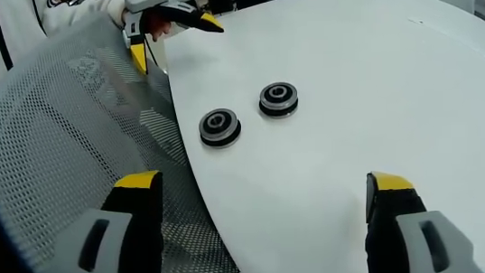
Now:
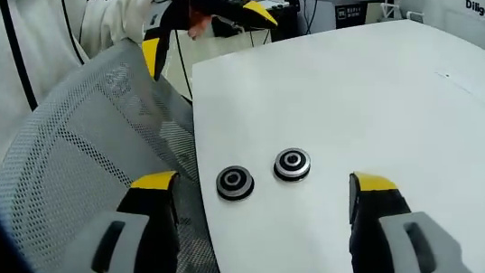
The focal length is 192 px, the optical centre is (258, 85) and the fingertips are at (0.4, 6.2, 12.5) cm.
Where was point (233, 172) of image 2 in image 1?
[216, 114]
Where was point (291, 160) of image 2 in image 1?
[276, 92]
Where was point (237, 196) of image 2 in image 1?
[223, 140]
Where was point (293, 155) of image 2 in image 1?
[278, 88]
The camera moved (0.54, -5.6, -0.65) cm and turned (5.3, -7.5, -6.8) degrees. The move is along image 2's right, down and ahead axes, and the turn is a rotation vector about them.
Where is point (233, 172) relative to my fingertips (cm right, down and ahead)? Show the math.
Same point in image 1: (216, 114)
Lens distortion: too large to triangulate
Estimated depth ≈ 20.8 cm
Right of the camera ≈ -3.0 cm
Down from the camera ≈ 10.1 cm
Offset = (right, down, depth) - fingertips = (-3.0, 10.1, 20.8) - (0.4, 6.2, 12.5) = (-3.4, 3.9, 8.3) cm
Between the fingers? no
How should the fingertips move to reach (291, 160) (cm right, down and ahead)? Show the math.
Same point in image 1: (276, 92)
Lens distortion: too large to triangulate
Estimated depth ≈ 21.1 cm
Right of the camera ≈ 3.8 cm
Down from the camera ≈ 8.7 cm
Offset = (right, down, depth) - fingertips = (3.8, 8.7, 21.1) - (0.4, 6.2, 12.5) = (3.4, 2.5, 8.6) cm
Between the fingers? no
